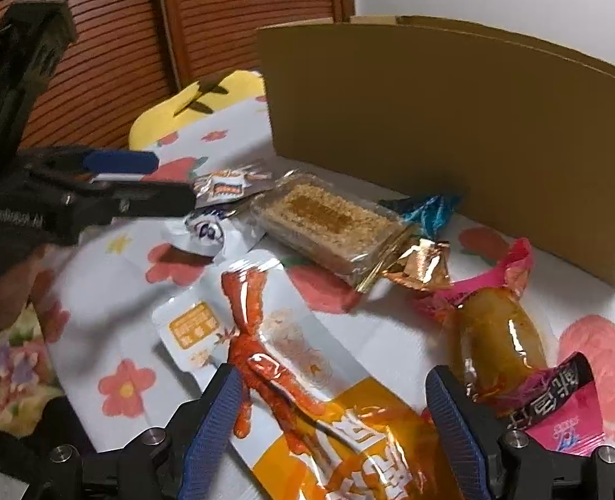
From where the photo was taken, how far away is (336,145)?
256 millimetres

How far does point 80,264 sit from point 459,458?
0.892 feet

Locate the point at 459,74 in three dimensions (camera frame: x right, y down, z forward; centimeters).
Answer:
(8.1, -9.9, 15.7)

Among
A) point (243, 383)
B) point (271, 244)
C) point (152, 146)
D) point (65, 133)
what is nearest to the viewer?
point (243, 383)

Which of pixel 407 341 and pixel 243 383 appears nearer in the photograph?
pixel 243 383

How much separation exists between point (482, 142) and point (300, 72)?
14.1 centimetres

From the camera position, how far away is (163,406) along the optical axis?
0.441 ft

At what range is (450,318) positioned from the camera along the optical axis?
0.143 metres

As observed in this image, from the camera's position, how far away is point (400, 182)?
236mm

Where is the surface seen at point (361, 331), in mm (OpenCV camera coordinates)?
(26, 39, 157)

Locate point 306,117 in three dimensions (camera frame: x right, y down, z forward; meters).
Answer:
(-0.002, -0.106, 0.260)

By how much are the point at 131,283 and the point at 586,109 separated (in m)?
0.281

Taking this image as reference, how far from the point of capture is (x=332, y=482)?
9.6 cm

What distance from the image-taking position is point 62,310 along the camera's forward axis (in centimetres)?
18.9

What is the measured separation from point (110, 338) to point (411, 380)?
0.534 ft

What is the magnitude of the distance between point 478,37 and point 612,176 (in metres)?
0.102

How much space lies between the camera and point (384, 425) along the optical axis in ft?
0.350

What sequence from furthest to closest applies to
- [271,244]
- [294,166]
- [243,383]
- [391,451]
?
[294,166], [271,244], [243,383], [391,451]

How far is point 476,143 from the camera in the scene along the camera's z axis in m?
0.176

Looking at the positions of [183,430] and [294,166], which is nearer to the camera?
[183,430]

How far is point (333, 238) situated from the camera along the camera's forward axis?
18.3 cm

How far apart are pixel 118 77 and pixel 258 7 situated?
0.464m

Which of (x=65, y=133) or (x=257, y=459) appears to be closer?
(x=257, y=459)
